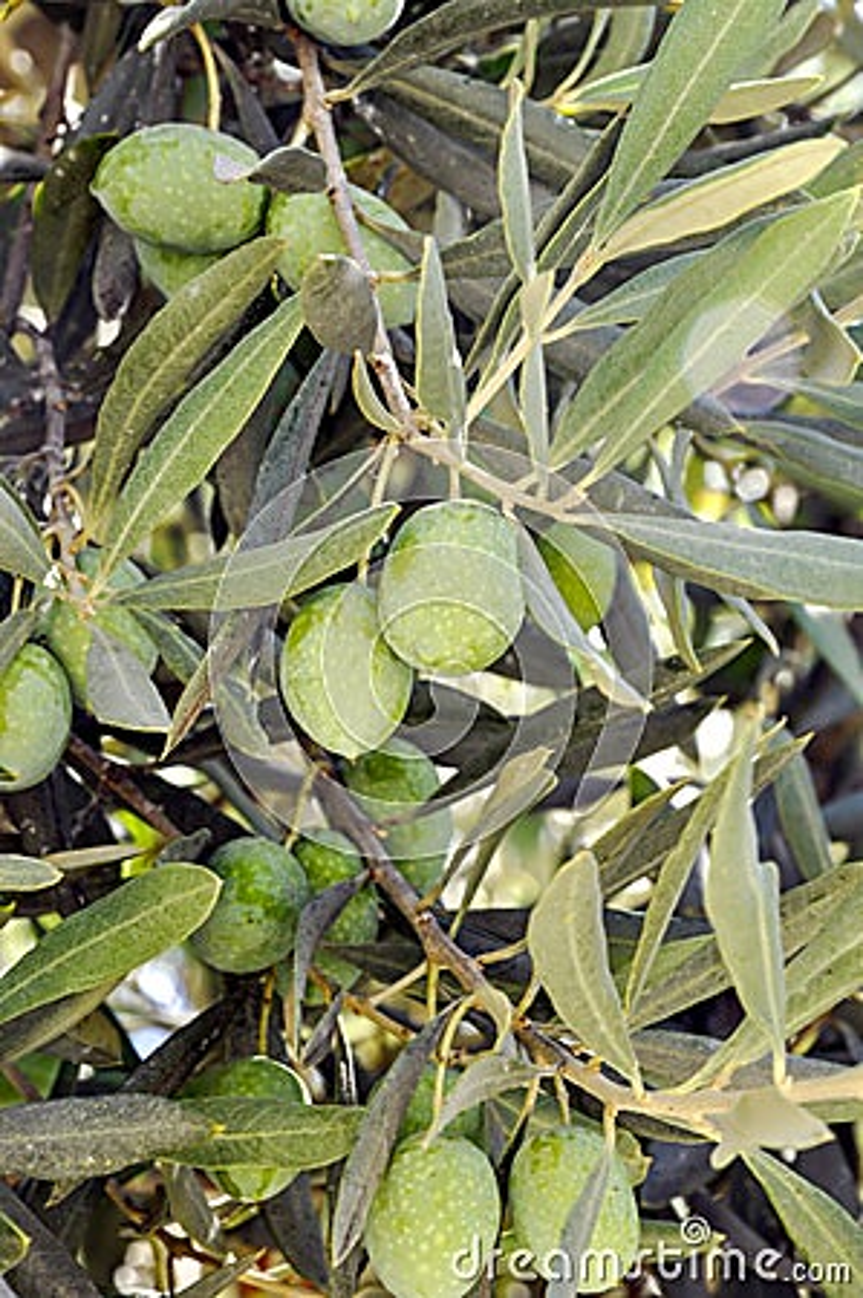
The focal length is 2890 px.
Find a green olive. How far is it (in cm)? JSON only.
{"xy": [344, 673], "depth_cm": 39.9}
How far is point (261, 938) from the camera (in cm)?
45.7
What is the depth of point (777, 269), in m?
0.387
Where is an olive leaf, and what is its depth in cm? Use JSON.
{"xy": [746, 904], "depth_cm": 36.7}
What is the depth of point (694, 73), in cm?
39.7
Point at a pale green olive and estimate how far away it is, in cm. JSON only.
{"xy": [180, 188], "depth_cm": 45.0}
